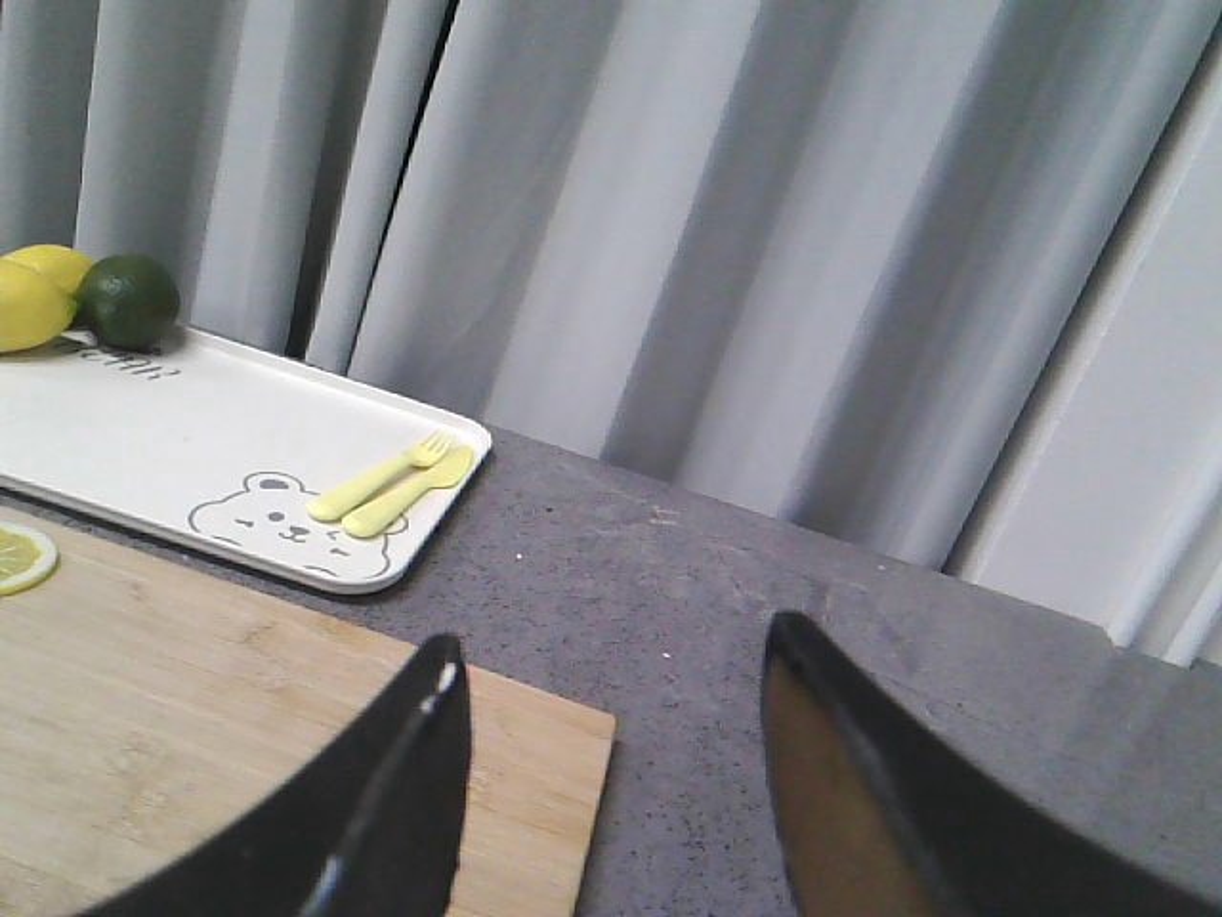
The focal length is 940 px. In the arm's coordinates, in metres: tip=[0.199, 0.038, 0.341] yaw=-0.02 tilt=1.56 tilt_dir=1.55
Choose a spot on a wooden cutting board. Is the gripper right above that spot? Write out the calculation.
Wooden cutting board: pixel (167, 692)
Where the gripper would land: below the picture
Gap right in the picture ≈ -0.138 m
Gap up in the picture ≈ 0.227 m
Picture right, in the arm's axes = (cos(yaw), sin(yaw)) = (cos(-0.02), sin(-0.02)) = (1.000, -0.020)
Picture up, in the arm's axes = (-sin(yaw), cos(yaw)) = (0.020, 1.000)
Move = gap right · picture right + gap up · picture up = -0.138 · (1.000, -0.020) + 0.227 · (0.020, 1.000) = (-0.133, 0.230) m
Target = tip + move = (0.199, 0.038) + (-0.133, 0.230) = (0.066, 0.268) m
Length of the move = √((-0.133)² + 0.230²) = 0.266 m
Lined up (within 0.02 m)? 0.266 ≥ 0.02, so no
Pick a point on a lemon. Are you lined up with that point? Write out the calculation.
Lemon: pixel (27, 553)
Where the gripper would land: below the picture
Gap right in the picture ≈ -0.229 m
Gap up in the picture ≈ 0.289 m
Picture right, in the arm's axes = (cos(yaw), sin(yaw)) = (cos(-0.02), sin(-0.02)) = (1.000, -0.020)
Picture up, in the arm's axes = (-sin(yaw), cos(yaw)) = (0.020, 1.000)
Move = gap right · picture right + gap up · picture up = -0.229 · (1.000, -0.020) + 0.289 · (0.020, 1.000) = (-0.223, 0.294) m
Target = tip + move = (0.199, 0.038) + (-0.223, 0.294) = (-0.024, 0.332) m
Length of the move = √((-0.223)² + 0.294²) = 0.369 m
Lined up (within 0.02 m)? 0.369 ≥ 0.02, so no
